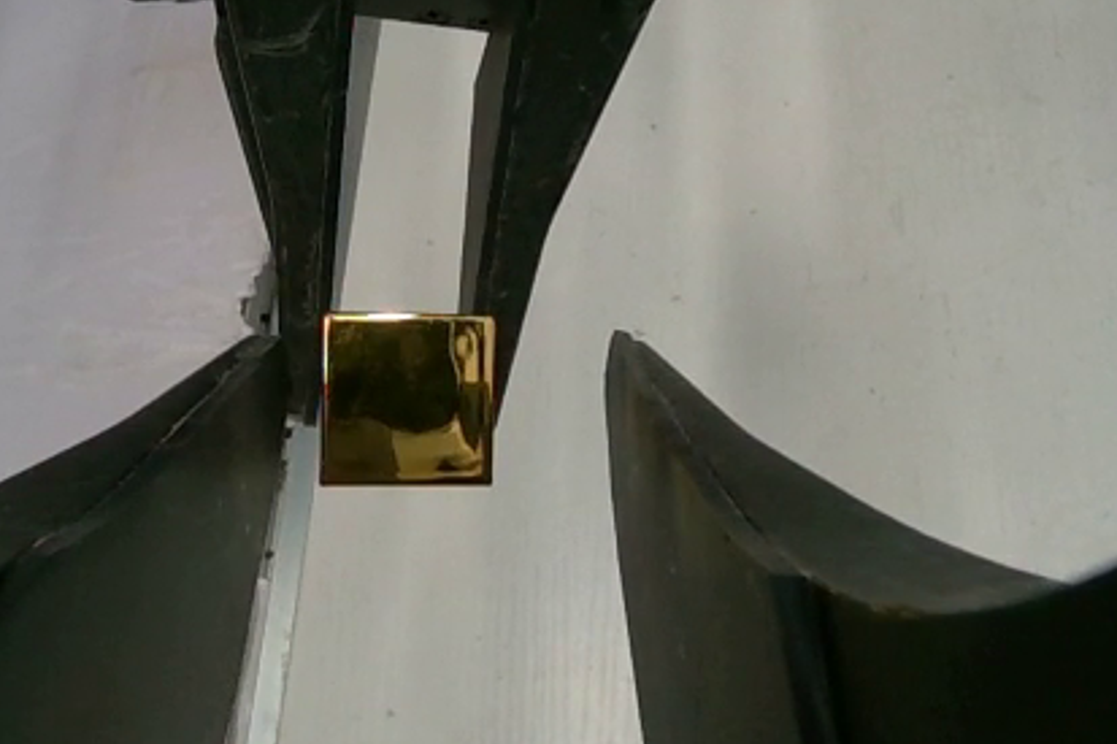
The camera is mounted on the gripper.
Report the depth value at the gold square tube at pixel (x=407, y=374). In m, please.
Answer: 0.139 m
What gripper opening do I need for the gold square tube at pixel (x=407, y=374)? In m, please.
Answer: 0.022 m
